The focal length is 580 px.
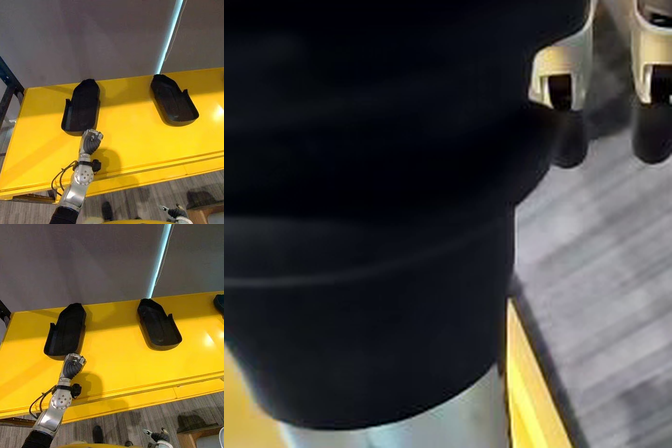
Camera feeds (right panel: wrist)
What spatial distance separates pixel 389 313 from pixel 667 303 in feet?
1.834

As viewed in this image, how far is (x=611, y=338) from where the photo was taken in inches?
23.65

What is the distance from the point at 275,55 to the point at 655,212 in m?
0.613

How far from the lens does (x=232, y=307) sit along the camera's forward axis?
7.0 centimetres

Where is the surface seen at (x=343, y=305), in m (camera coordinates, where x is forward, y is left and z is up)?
(0.074, 0.012, -0.010)

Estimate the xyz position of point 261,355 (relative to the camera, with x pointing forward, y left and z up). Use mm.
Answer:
(81, 24, -17)

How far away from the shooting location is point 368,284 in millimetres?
72

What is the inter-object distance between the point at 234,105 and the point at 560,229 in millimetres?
639

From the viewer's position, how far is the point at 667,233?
0.602 metres

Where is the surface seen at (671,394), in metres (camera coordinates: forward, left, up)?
(0.547, -0.222, -0.171)

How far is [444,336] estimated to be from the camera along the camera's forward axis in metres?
0.084

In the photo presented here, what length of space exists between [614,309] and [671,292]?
0.210 ft

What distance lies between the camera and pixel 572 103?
17.0 centimetres

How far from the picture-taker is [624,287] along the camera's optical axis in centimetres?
61.0

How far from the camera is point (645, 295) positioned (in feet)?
1.948

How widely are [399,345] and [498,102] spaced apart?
36mm

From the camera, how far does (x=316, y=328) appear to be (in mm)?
77

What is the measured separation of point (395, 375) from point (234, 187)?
3.9 centimetres
